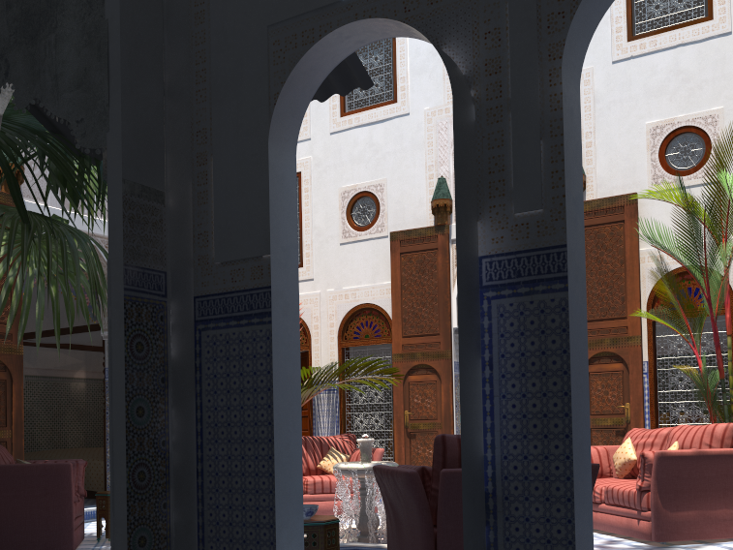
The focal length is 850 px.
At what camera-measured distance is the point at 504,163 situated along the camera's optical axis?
2507 mm

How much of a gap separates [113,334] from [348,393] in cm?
543

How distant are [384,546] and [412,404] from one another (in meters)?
3.16

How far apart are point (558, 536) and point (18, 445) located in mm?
5069

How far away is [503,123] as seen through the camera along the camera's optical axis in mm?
2529

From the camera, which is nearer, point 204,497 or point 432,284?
point 204,497

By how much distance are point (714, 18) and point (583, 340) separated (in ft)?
17.9

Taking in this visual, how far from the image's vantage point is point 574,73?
2382 mm

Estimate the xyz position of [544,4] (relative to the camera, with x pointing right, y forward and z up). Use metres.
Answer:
(0.49, 2.51, 0.74)

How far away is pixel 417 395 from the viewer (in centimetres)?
765

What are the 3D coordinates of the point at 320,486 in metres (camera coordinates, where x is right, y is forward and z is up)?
(-0.37, 6.64, -1.69)

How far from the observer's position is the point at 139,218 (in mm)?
3096

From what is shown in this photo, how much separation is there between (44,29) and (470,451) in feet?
7.23

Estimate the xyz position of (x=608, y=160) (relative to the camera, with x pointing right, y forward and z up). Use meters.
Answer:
(1.96, 7.14, 0.91)

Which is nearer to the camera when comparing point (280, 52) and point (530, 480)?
point (530, 480)

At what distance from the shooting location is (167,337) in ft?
10.3

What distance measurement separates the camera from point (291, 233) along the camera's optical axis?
284cm

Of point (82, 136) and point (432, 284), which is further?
point (432, 284)

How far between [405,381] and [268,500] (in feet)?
16.4

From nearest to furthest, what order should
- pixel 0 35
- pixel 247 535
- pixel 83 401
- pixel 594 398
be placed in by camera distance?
pixel 247 535 → pixel 0 35 → pixel 594 398 → pixel 83 401

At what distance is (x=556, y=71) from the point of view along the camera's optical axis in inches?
97.1

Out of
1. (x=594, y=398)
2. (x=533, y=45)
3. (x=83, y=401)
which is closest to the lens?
(x=533, y=45)

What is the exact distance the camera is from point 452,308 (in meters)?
7.68
